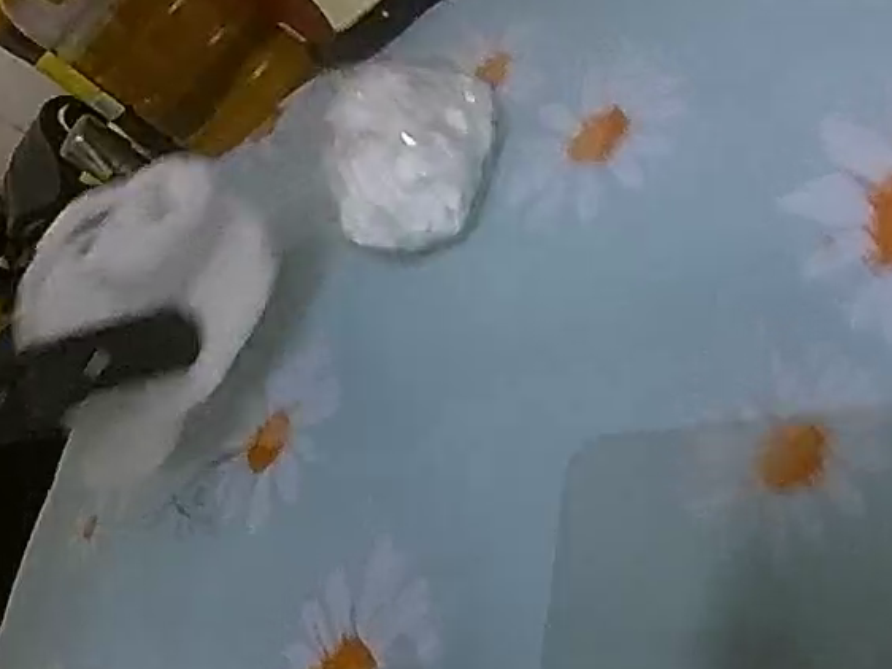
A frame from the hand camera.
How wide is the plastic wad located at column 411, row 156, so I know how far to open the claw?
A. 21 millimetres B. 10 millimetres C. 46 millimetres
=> C. 46 millimetres
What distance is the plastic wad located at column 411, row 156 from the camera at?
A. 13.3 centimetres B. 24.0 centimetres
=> B. 24.0 centimetres
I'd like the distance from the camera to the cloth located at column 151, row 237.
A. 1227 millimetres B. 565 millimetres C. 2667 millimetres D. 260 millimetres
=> D. 260 millimetres
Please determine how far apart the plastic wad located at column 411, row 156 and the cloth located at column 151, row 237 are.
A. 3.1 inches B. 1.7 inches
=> A. 3.1 inches
